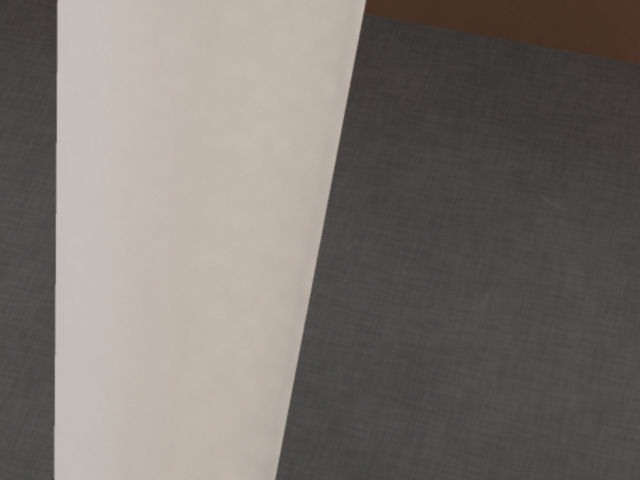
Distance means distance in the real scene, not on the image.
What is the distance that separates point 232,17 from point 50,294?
605 millimetres

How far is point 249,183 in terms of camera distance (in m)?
0.453

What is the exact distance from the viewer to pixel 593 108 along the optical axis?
1.043m

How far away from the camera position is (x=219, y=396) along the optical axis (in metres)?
0.528

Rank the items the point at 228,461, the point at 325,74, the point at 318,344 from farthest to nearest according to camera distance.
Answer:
1. the point at 318,344
2. the point at 228,461
3. the point at 325,74

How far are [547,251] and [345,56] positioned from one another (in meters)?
0.558

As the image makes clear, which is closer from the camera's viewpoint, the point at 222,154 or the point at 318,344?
the point at 222,154

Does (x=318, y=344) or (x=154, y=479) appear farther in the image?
(x=318, y=344)

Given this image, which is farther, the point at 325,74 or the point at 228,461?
the point at 228,461

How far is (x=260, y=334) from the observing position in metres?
0.512

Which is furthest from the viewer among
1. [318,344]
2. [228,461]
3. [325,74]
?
[318,344]

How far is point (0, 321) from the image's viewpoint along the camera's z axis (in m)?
0.978

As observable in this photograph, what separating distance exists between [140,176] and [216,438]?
12.7cm

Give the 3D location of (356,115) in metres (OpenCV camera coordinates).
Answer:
(0.023, -0.077, 1.049)

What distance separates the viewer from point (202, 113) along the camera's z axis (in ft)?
1.407

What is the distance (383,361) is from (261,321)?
0.450 meters

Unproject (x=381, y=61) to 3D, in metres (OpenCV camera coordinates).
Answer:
(0.039, -0.113, 1.072)

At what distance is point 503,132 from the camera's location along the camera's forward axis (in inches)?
40.80

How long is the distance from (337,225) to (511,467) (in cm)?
18.6

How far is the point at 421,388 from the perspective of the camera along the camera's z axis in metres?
0.941

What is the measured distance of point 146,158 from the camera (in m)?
0.444

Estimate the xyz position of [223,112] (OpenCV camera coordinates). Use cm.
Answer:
(-2.4, -3.2, 42.9)

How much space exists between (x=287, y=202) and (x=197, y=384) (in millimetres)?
79
